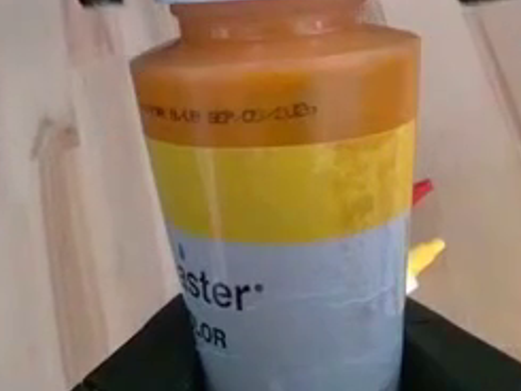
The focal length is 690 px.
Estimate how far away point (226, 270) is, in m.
0.075
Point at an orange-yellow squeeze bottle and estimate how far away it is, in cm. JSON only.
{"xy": [277, 92], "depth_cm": 6.7}
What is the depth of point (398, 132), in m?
0.073
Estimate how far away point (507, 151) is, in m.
0.408
